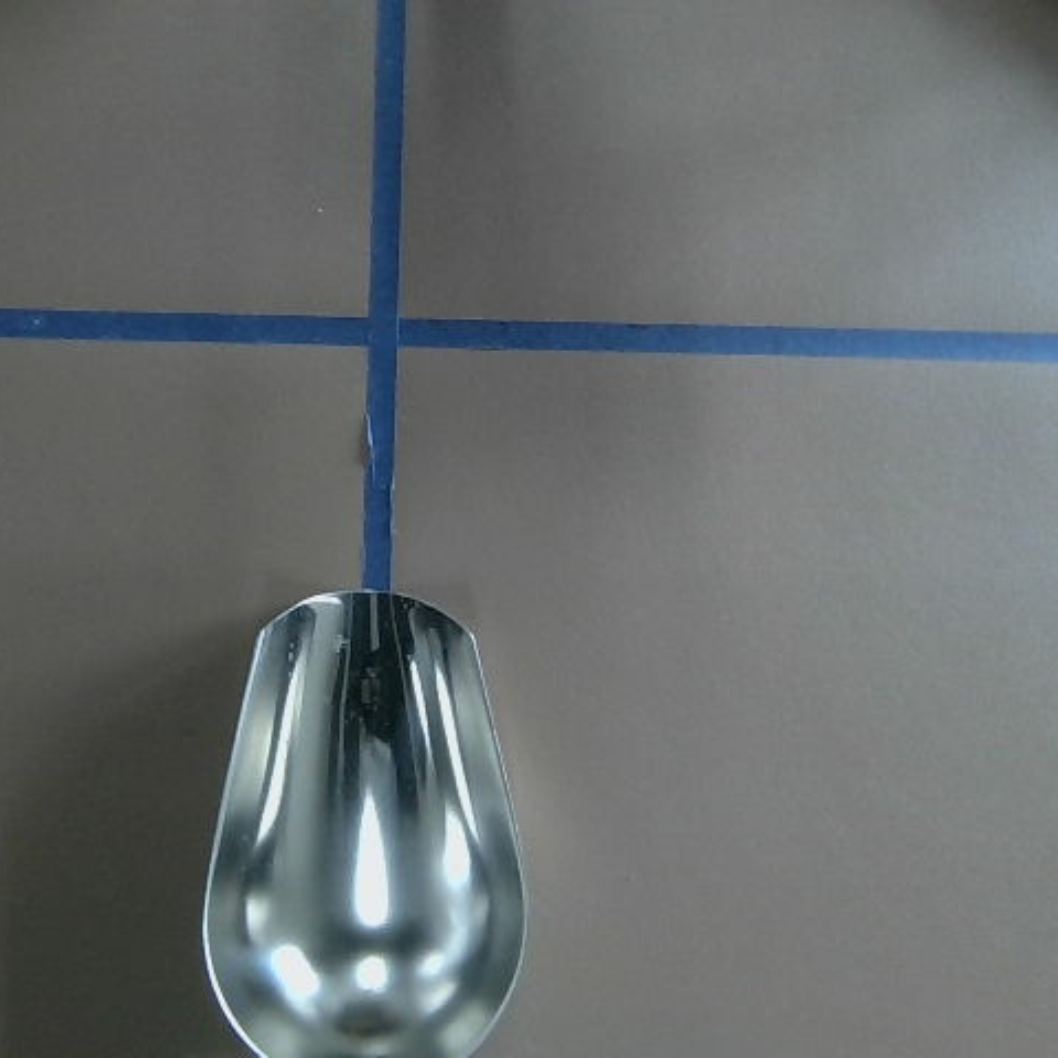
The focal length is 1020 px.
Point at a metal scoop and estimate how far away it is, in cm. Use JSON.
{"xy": [364, 887], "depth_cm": 31.9}
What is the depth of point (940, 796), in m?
0.35
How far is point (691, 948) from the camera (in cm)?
34.6
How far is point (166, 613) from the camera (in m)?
0.35
